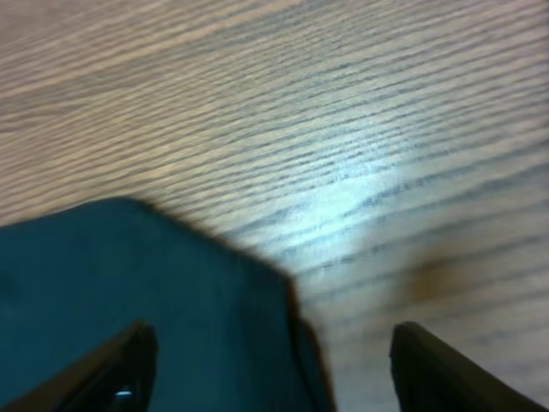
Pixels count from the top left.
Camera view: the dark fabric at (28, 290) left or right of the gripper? Left
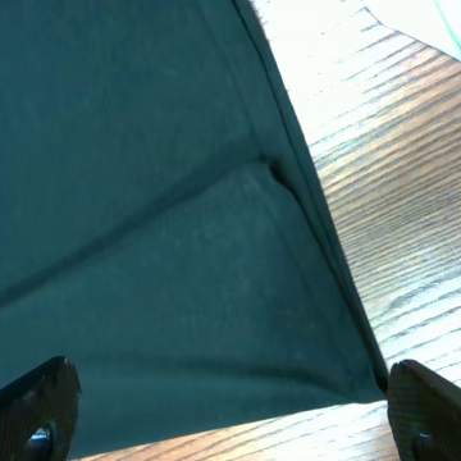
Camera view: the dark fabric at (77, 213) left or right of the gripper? Left
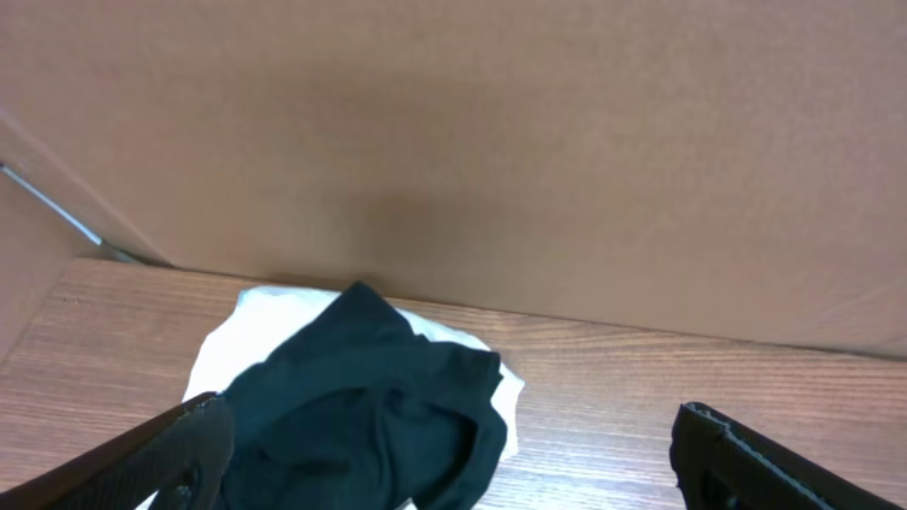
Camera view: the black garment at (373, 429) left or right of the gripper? Left
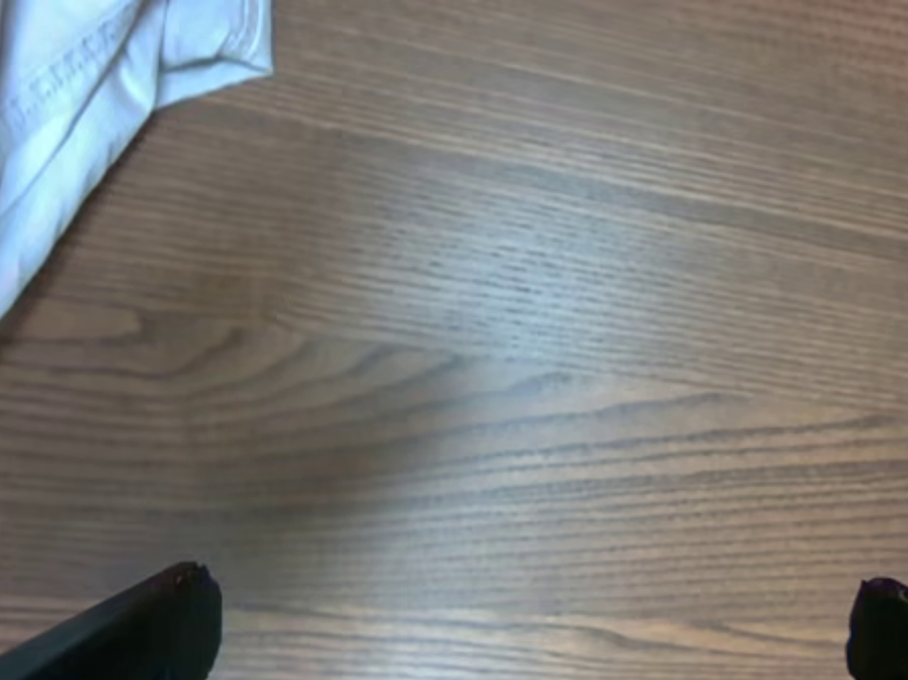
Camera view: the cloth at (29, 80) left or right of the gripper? Left
